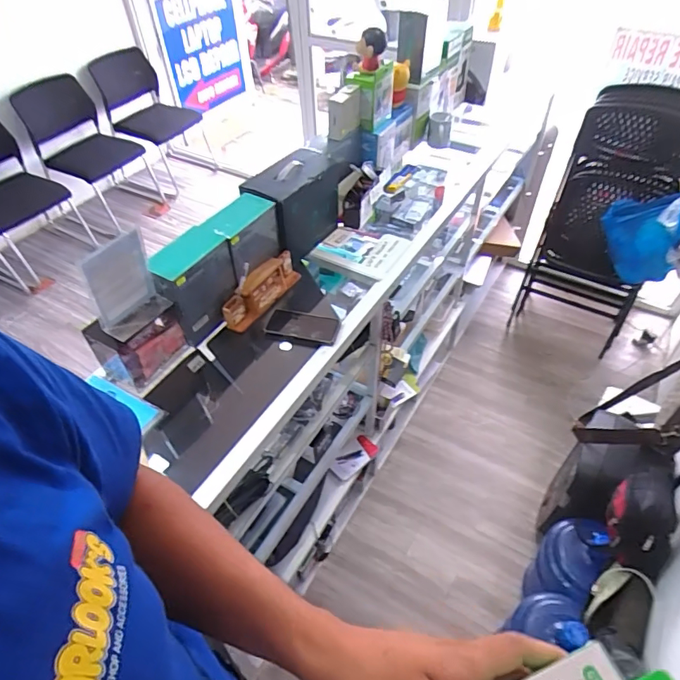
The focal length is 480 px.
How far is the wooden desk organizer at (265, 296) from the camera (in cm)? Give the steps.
Edge pixels: (224, 322), (291, 259)
True size ≈ 21.0 cm
Size in pixels = √((291 − 224)² + (322 − 259)²) = 92 px
Depth = focal length × true size / size in pixels = 480 × 21.0 / 92 = 109.6 cm
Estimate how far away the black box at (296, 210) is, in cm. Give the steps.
Edge pixels: (276, 218), (346, 166)
True size ≈ 22.0 cm
Size in pixels = √((346 − 276)² + (218 − 166)²) = 87 px
Depth = focal length × true size / size in pixels = 480 × 22.0 / 87 = 121.4 cm
